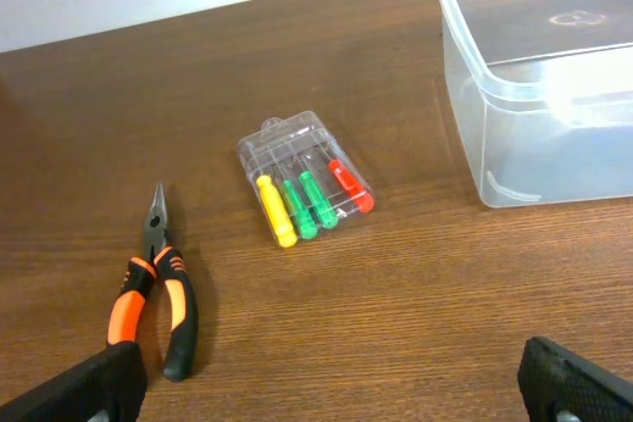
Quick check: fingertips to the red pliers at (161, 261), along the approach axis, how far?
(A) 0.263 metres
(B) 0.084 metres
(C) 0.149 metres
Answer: (C) 0.149 metres
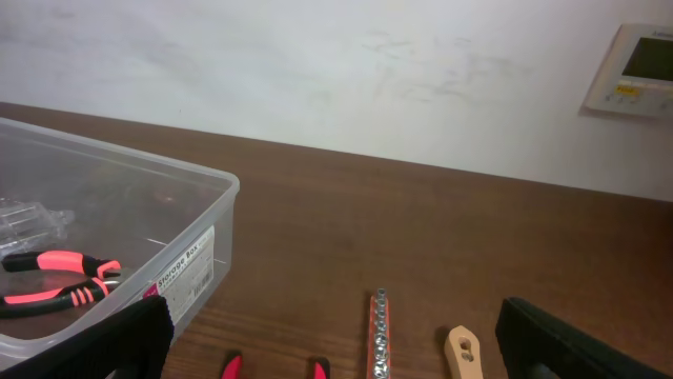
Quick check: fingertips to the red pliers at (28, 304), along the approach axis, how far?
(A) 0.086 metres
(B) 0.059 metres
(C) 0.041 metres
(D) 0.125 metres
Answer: (D) 0.125 metres
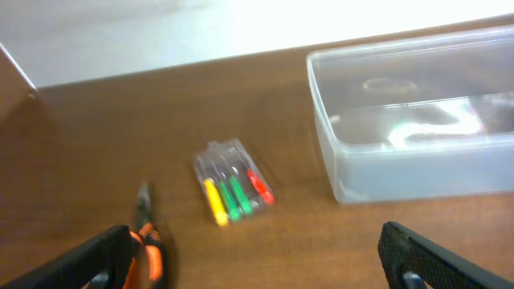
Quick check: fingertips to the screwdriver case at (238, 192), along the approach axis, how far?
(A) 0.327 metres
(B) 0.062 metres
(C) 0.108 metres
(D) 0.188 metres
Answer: (D) 0.188 metres
